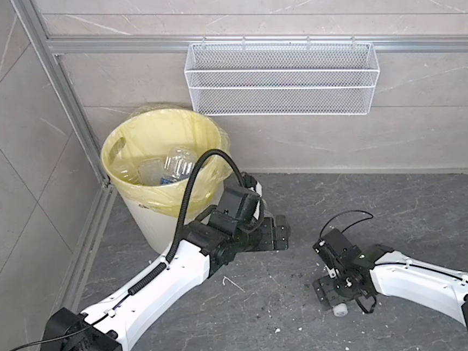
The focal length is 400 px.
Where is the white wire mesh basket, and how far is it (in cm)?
(244, 68), 99.9 cm
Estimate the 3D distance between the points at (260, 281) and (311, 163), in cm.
43.4
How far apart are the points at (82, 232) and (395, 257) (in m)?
0.914
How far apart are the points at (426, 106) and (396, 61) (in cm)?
17.0
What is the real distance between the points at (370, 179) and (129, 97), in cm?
73.3
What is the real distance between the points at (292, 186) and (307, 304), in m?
0.386
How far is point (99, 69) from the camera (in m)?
0.999
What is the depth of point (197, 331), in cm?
91.1
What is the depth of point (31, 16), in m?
0.868
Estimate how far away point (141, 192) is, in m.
0.798
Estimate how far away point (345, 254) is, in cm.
74.3
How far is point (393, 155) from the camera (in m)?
1.227
